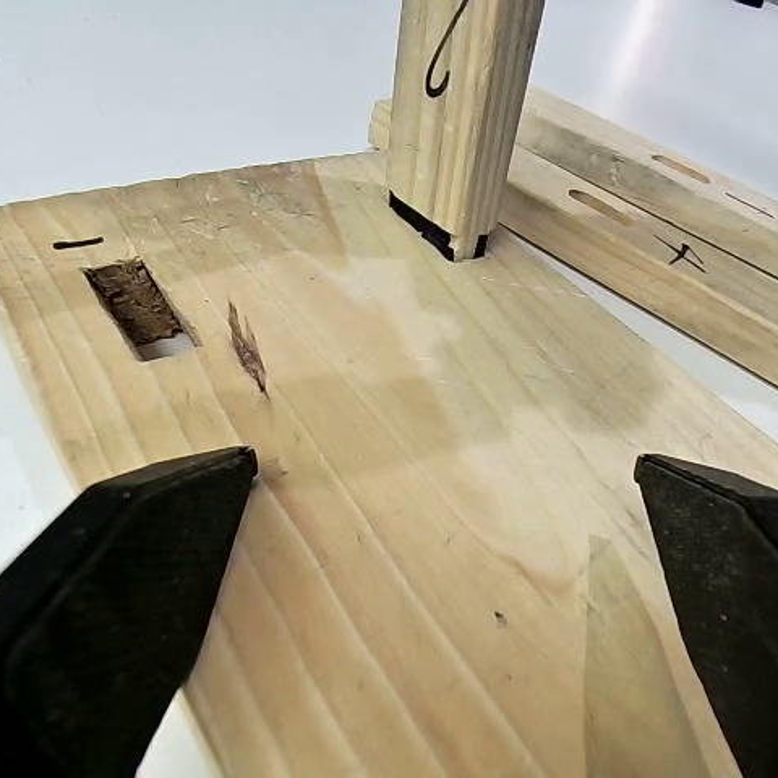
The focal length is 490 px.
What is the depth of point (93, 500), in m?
0.07
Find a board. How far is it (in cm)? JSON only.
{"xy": [444, 607], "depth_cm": 9.1}
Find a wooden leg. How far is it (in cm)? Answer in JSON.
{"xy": [465, 49], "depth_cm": 13.5}
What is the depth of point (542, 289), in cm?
15.7
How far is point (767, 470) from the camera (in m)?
0.13
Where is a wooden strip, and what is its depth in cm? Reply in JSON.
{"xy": [722, 211], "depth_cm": 21.0}
